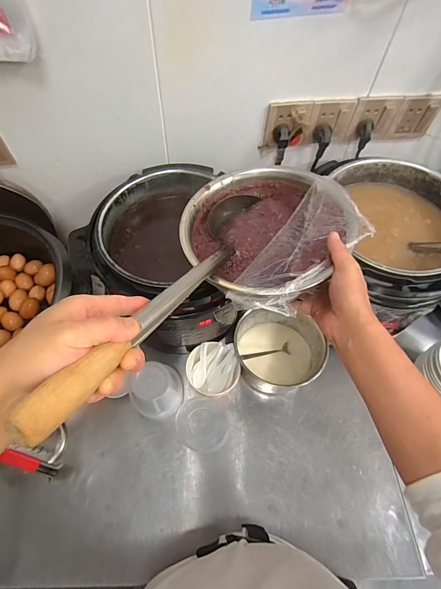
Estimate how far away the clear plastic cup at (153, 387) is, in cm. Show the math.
Edge pixels: (156, 361), (156, 420)
Real size ≈ 12.6 cm
Size in the image = 420 − 361 = 59 px
Focal length ≈ 350 px
Depth = focal length × real size ÷ size in the image = 350 × 12.6 ÷ 59 = 74.7 cm
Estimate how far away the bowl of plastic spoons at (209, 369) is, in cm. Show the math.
Edge pixels: (185, 369), (240, 368)
Real size ≈ 12.4 cm
Size in the image = √((240 − 185)² + (369 − 368)²) = 55 px
Depth = focal length × real size ÷ size in the image = 350 × 12.4 ÷ 55 = 78.9 cm
